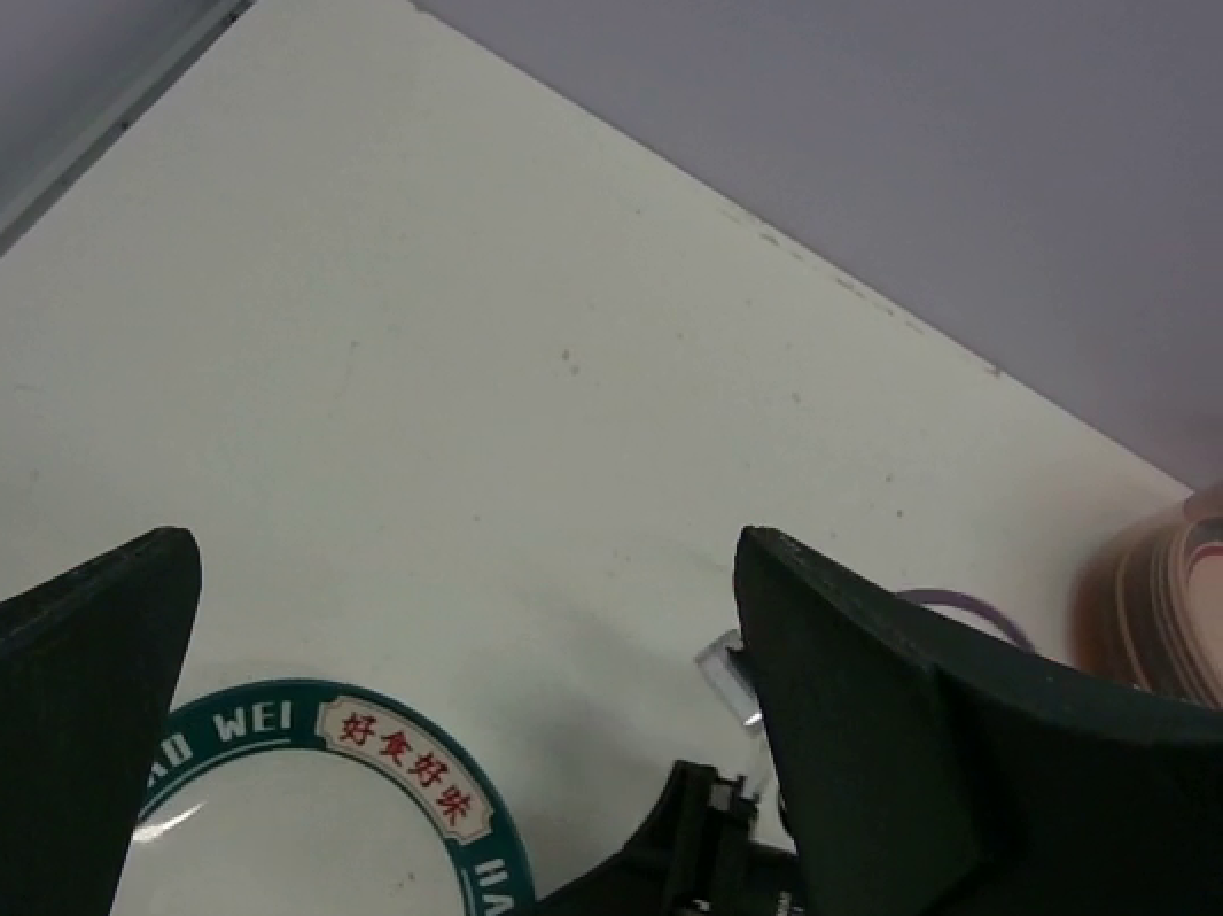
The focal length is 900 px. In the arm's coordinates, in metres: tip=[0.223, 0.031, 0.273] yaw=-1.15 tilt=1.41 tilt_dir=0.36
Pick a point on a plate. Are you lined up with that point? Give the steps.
Plate: at (299, 827)
Going straight down, the gripper lands at: (242, 788)
Error right in the picture ~ 0.026 m
Error up in the picture ~ -0.014 m
Picture right, in the arm's axes = (cos(yaw), sin(yaw)) = (cos(-1.15), sin(-1.15)) = (0.408, -0.913)
Picture up, in the arm's axes = (-sin(yaw), cos(yaw)) = (0.913, 0.408)
Move = error right * picture right + error up * picture up = 0.026 * (0.408, -0.913) + (-0.014) * (0.913, 0.408) = (-0.002, -0.029) m
New position = tip + move = (0.223, 0.031) + (-0.002, -0.029) = (0.221, 0.002) m
Distance to move = sqrt((-0.002)**2 + (-0.029)**2) = 0.029 m
Lined up (within 0.02 m)? 0.029 >= 0.02, so no
